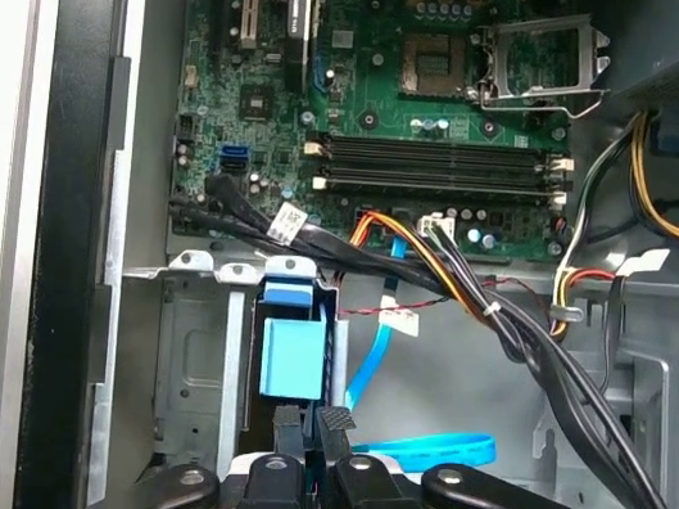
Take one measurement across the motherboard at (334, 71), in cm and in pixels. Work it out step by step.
Physical size ≈ 24.4 cm
Edges: (185, 57), (591, 96)
Size in pixels = √((591 − 185)² + (96 − 57)²) = 408 px
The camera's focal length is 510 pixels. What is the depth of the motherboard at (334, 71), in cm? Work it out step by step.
Distance = focal length × physical size / size in pixels = 510 × 24.4 / 408 = 30.5 cm
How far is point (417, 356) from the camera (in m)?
0.327
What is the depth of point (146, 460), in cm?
30.4
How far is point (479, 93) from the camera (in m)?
0.315
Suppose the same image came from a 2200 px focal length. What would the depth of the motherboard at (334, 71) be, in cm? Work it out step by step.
Distance = focal length × physical size / size in pixels = 2200 × 24.4 / 408 = 131.6 cm
